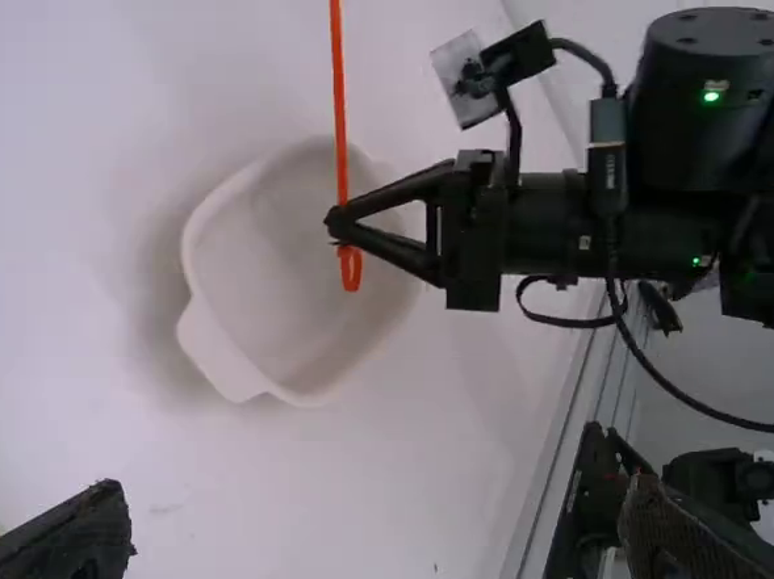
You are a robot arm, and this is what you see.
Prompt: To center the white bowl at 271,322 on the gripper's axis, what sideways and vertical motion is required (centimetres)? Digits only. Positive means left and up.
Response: (7.0, -8.1)

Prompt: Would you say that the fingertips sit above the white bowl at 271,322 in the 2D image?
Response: no

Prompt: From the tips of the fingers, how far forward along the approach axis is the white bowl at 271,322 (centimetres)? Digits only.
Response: 24.0

